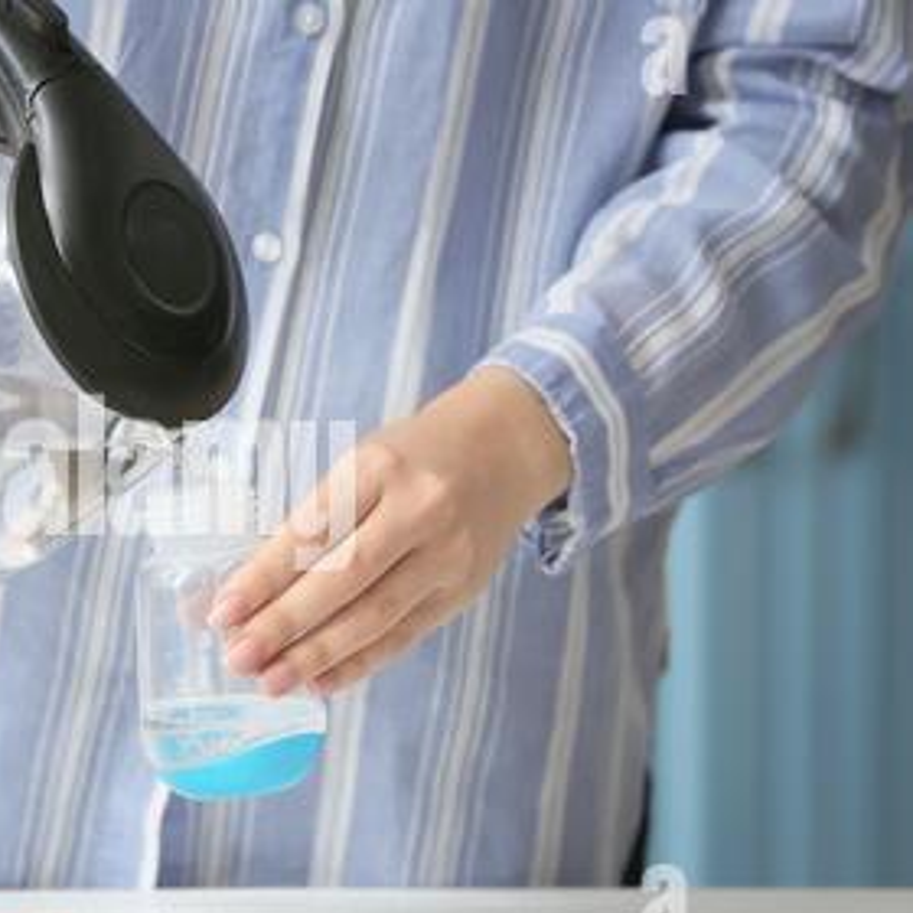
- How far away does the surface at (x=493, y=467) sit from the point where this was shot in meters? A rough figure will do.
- 1.4 meters.
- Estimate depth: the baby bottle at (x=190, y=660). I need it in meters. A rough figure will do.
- 1.5 meters.
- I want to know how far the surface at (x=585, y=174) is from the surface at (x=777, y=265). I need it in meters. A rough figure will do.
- 0.1 meters.
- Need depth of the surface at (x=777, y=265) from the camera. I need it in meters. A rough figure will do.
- 1.6 meters.
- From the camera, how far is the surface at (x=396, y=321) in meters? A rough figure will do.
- 1.6 meters.
